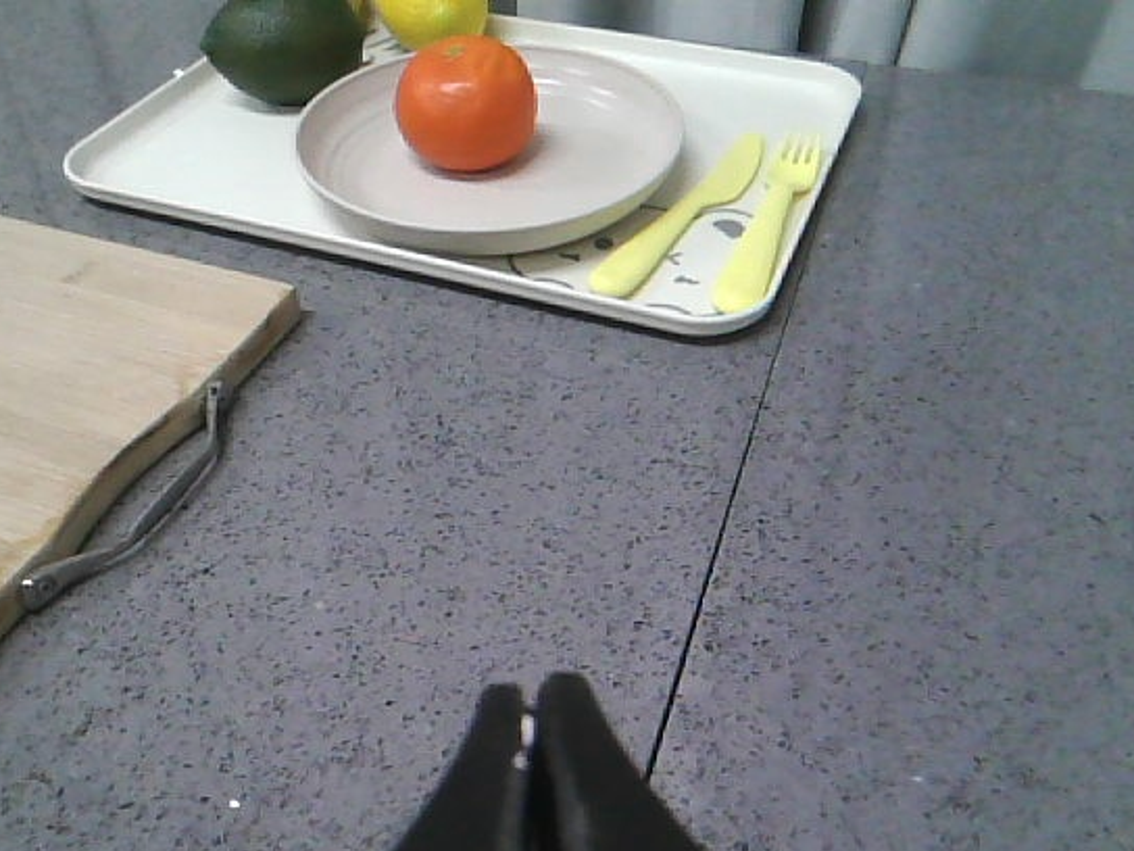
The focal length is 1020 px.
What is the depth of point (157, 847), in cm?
28.9
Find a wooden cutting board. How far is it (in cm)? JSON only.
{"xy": [44, 359], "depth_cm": 42.1}
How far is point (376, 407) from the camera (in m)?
0.419
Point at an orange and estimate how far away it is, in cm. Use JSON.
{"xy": [465, 99], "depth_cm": 49.8}
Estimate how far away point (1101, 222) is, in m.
0.504
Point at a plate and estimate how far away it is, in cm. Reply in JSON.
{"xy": [609, 134], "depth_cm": 57.0}
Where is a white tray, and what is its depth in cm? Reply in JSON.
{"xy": [196, 151], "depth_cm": 56.9}
